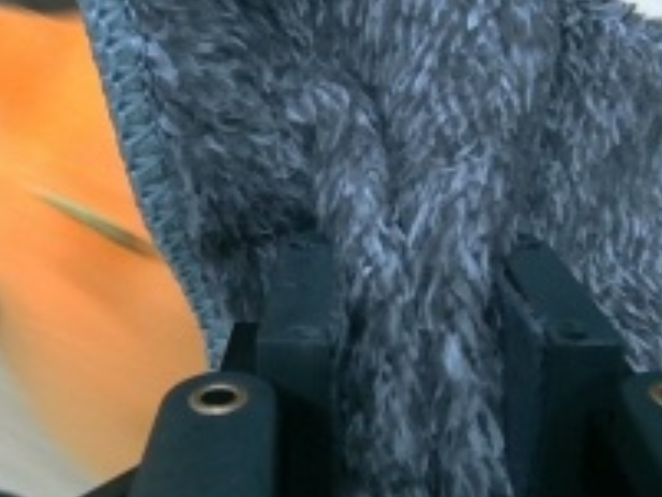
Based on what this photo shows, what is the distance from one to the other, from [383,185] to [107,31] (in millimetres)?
40

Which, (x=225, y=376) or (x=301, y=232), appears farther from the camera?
(x=301, y=232)

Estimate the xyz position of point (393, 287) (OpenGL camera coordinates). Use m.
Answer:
(0.008, -0.005, -0.089)

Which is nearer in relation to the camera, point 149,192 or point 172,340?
point 149,192

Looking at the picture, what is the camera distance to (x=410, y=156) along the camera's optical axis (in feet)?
0.316

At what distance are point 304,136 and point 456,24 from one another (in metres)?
0.026

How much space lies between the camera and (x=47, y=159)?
0.388 ft

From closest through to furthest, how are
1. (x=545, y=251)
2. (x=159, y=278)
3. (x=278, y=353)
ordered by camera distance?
(x=278, y=353), (x=545, y=251), (x=159, y=278)

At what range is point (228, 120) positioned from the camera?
0.092 meters

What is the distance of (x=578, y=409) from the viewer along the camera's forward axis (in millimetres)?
76

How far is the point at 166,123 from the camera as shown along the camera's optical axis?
0.089m

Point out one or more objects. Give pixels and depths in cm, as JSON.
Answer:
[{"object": "grey cloth", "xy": [393, 74], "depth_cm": 9.8}]

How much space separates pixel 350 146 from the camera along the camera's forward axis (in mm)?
96

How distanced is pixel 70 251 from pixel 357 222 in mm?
52

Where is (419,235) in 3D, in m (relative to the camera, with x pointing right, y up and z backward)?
(0.011, 0.002, -0.092)

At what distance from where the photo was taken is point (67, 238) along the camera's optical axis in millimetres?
117

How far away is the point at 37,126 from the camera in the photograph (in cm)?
12.0

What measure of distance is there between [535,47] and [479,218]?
2.6 cm
